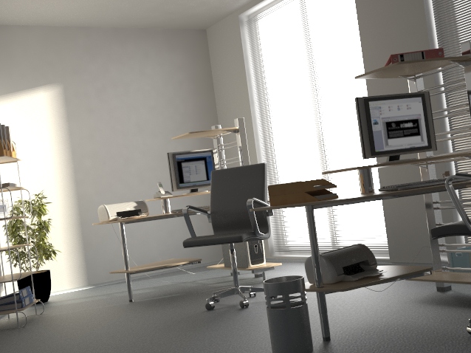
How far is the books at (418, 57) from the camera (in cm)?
411.6
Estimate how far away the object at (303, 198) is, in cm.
363.0
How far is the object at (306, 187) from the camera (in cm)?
363.1
